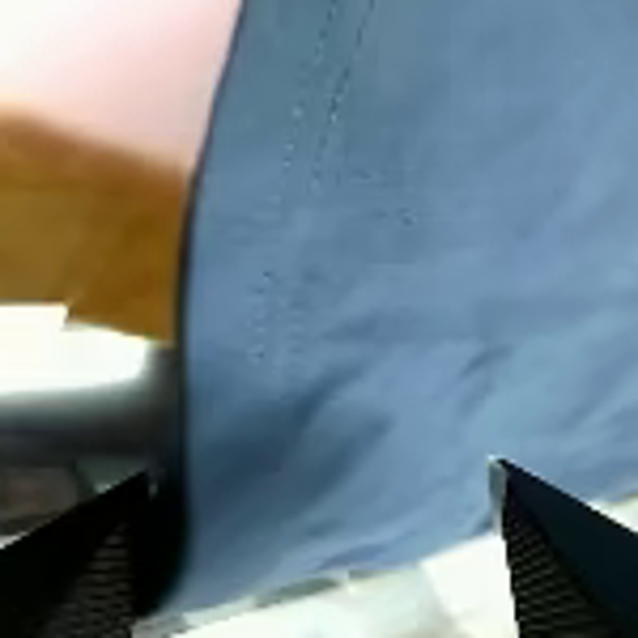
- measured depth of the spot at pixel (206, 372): 16.2cm.
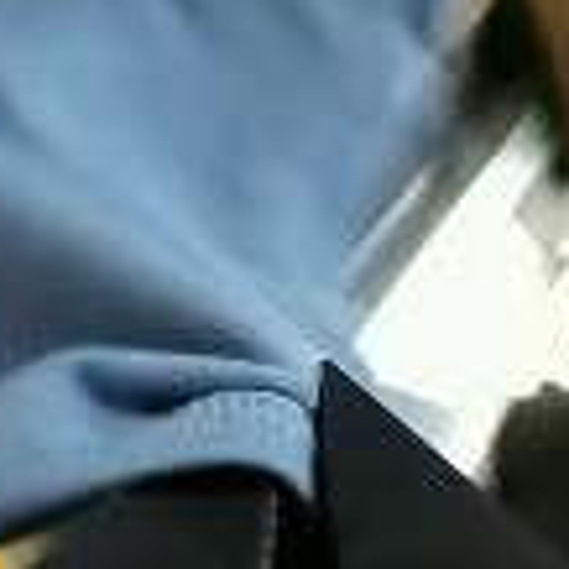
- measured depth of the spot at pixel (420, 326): 75.3cm.
